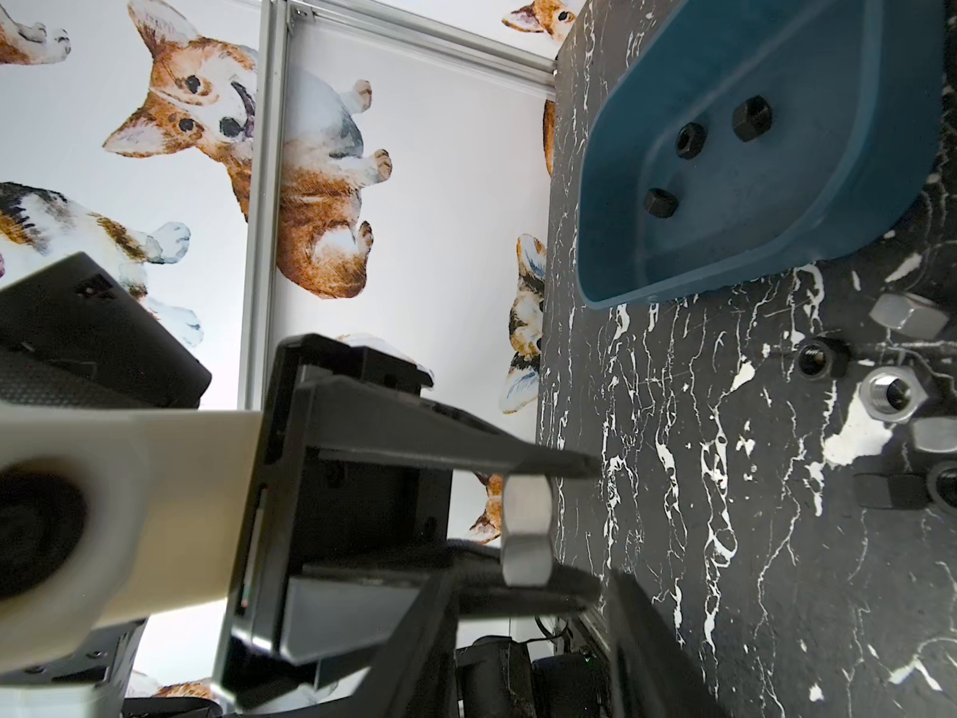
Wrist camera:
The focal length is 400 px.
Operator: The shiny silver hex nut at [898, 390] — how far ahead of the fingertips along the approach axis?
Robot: Close to 9.9cm.
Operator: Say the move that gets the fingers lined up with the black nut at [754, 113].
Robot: Shift 13.8cm right and 10.7cm up.
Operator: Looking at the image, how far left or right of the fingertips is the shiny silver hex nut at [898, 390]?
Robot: Maybe 16.8cm right.
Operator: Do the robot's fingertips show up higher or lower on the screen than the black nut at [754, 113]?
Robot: The robot's fingertips are lower in the picture.
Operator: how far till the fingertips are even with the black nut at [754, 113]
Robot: The black nut at [754, 113] is 23.2cm ahead.
